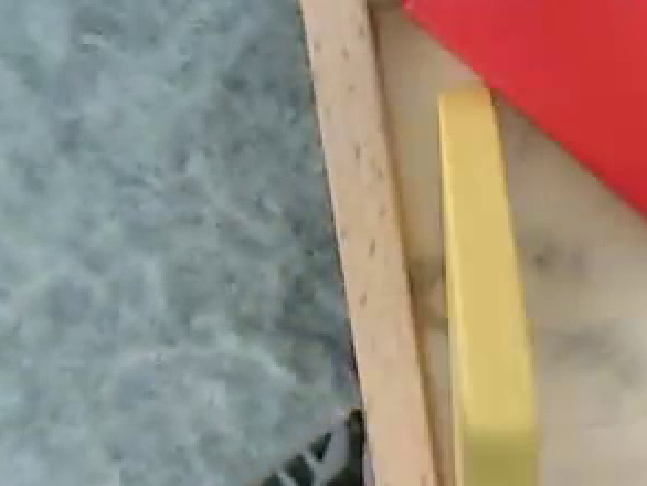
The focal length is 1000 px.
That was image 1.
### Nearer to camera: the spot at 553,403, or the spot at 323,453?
The spot at 323,453

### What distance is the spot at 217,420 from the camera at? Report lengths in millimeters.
Approximately 170 millimeters

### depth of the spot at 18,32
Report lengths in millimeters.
Approximately 162 millimeters

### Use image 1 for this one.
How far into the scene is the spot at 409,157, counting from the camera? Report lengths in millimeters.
Approximately 150 millimeters

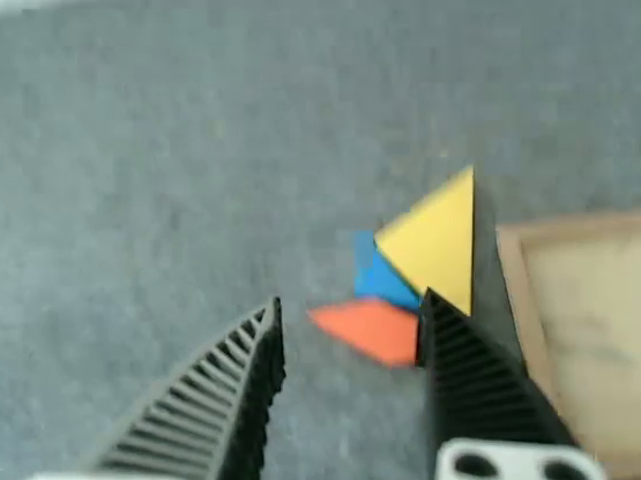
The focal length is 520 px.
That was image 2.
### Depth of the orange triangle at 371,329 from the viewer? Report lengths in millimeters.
Approximately 227 millimeters

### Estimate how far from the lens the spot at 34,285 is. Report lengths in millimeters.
Approximately 286 millimeters

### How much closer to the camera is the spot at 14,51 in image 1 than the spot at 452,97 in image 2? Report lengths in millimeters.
111 millimeters

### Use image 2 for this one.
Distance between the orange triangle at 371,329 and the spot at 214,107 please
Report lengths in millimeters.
Approximately 159 millimeters

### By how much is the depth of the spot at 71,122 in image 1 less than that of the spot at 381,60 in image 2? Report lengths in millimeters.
127 millimeters

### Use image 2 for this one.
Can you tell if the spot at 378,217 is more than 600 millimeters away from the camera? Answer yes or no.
No

